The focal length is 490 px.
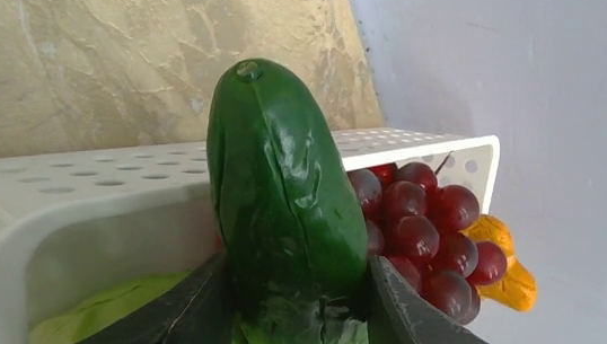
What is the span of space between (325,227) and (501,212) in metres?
0.308

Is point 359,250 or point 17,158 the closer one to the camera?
point 359,250

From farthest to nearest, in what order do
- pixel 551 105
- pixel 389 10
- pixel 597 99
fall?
1. pixel 389 10
2. pixel 551 105
3. pixel 597 99

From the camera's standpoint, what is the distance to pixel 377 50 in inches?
13.31

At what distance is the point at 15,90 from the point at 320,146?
0.393 ft

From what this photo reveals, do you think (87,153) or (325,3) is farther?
(325,3)

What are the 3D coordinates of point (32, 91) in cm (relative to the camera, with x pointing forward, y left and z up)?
(17.6, 9.5, 2.8)

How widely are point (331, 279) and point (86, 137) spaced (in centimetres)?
12.4

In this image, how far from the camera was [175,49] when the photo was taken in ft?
0.711

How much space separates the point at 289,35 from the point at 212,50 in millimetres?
52

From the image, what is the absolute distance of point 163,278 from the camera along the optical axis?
0.161 m

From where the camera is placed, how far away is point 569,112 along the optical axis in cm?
28.4

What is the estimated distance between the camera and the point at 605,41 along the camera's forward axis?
0.799 feet

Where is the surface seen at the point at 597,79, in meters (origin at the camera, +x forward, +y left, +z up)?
(0.259, -0.161, 0.051)

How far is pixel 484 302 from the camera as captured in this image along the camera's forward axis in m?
0.498

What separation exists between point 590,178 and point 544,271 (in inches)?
4.94

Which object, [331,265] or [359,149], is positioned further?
[359,149]

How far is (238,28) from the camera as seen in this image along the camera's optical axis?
9.48 inches

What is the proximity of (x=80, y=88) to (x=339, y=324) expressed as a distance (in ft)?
0.435

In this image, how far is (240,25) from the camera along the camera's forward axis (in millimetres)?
241

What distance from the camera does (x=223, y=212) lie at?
0.120m

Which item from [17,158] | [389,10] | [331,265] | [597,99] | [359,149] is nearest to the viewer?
[331,265]

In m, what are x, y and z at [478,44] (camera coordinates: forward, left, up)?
(0.290, -0.106, 0.077)
